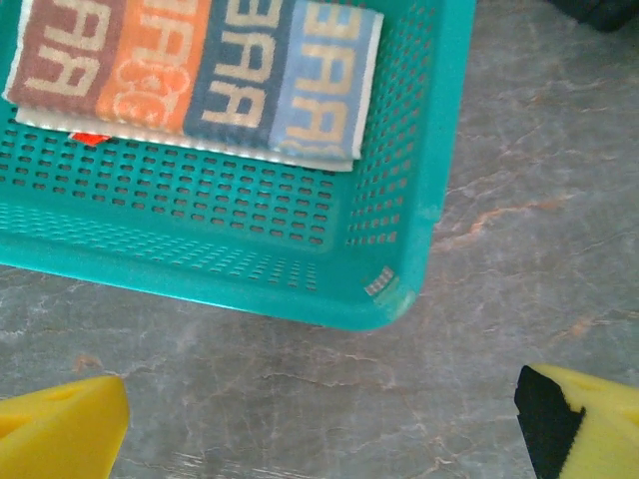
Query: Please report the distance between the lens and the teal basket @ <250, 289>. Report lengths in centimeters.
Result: Roughly 19.3 centimeters from the viewpoint.
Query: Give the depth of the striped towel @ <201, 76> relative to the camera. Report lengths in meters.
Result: About 0.285 meters.
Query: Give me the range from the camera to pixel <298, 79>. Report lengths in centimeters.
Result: Around 28.7 centimeters.
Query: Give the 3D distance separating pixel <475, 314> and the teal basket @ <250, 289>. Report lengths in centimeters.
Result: Around 19.4 centimeters.
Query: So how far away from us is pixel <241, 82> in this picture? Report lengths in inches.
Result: The depth is 11.3 inches.
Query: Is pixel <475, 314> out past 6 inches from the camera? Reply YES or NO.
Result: YES.
